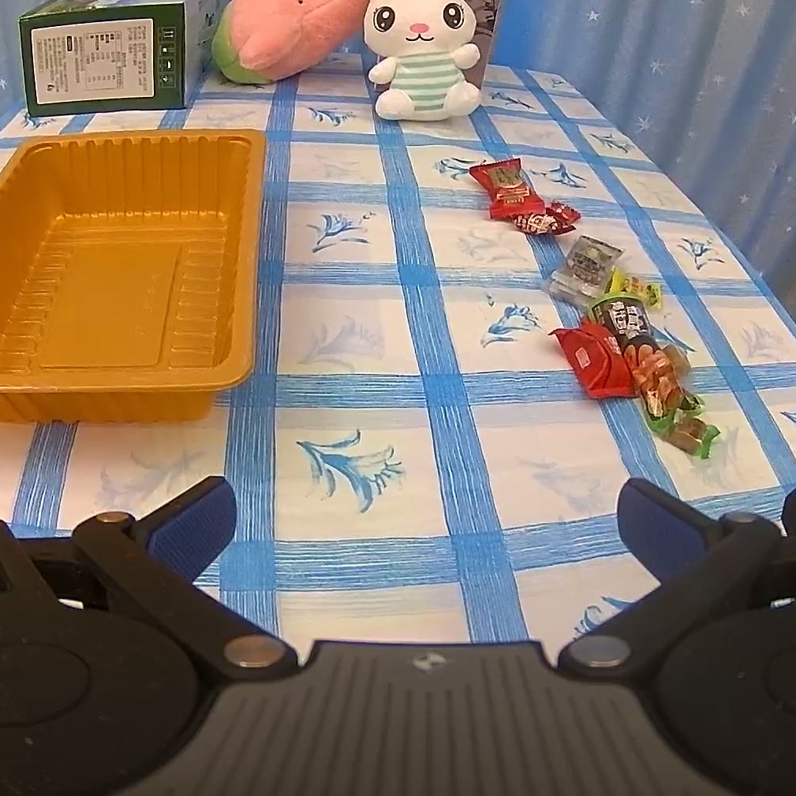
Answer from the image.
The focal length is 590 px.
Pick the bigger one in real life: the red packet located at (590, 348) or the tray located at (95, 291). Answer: The tray
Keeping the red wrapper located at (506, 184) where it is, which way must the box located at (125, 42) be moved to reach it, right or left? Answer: Right
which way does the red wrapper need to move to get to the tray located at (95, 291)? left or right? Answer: Left
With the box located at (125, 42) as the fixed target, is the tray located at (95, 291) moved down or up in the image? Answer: Up
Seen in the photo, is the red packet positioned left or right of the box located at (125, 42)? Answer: Right
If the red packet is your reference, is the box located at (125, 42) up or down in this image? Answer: Up
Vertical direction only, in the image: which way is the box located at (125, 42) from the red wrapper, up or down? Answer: Up
